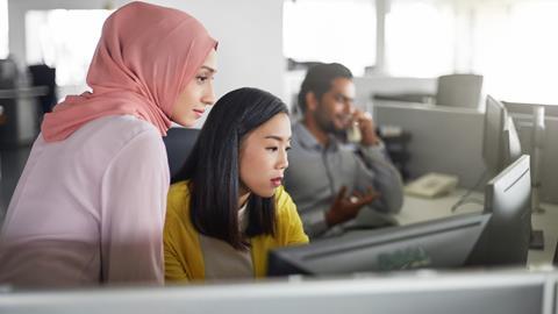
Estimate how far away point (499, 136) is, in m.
1.36
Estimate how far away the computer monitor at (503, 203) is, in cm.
95.7
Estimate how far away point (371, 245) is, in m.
0.76
